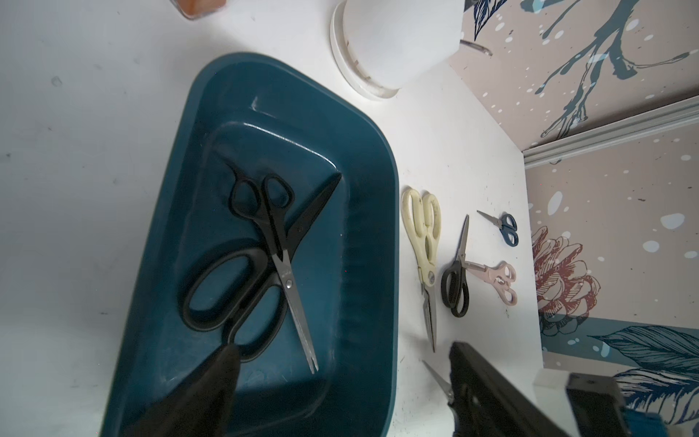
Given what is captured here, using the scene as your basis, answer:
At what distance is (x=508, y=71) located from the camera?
0.562m

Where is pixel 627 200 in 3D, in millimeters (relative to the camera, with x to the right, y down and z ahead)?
(686, -29, 593)

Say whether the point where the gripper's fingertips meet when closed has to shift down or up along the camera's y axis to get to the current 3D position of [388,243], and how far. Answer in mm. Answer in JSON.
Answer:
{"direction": "up", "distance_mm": 27}

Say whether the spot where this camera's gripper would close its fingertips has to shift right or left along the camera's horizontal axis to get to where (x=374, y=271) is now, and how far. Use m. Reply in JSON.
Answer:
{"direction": "right", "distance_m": 0.025}

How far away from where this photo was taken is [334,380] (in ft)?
0.692

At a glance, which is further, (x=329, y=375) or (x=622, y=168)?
(x=622, y=168)

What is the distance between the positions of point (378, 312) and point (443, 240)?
0.222 meters

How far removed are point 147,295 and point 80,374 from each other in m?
0.082

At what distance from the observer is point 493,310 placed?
0.452 metres

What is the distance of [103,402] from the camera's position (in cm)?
13.5

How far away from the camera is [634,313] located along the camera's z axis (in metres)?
0.539

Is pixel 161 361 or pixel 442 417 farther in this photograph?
pixel 442 417

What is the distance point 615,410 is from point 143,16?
407mm

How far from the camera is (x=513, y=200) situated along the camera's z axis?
0.615 m

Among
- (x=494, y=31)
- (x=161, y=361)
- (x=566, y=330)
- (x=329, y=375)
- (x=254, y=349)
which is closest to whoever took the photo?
(x=161, y=361)

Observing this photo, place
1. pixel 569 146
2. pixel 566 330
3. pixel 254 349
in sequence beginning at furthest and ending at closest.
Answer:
1. pixel 569 146
2. pixel 566 330
3. pixel 254 349

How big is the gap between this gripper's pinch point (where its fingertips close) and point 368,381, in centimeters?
12.3

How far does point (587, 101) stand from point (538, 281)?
45.3cm

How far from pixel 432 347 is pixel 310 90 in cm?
32.1

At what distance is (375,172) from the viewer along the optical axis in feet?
0.766

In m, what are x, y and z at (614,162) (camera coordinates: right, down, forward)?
(0.693, -0.124, 0.629)

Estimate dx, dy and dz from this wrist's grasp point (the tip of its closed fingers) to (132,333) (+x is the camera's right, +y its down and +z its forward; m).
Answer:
(-0.087, -0.005, 0.004)

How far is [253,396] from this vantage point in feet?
0.582

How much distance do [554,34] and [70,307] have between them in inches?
30.43

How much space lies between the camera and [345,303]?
23.0cm

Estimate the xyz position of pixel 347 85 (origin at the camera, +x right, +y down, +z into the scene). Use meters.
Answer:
(0.002, -0.147, 0.300)

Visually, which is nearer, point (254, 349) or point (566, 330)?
point (254, 349)
